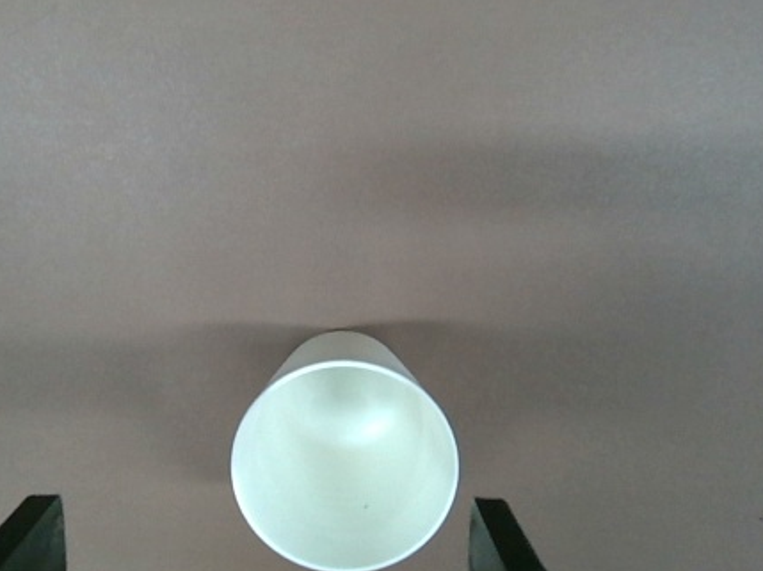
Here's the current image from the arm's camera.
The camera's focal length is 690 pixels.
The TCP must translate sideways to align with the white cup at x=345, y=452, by 1 in right.
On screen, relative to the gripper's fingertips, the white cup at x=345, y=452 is higher.
